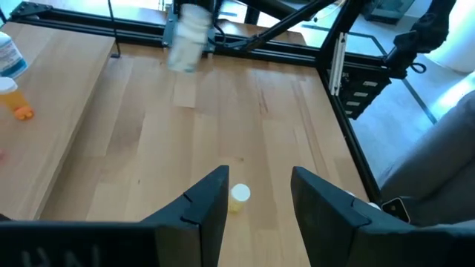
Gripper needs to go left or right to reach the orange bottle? left
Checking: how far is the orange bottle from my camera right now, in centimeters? 32.5
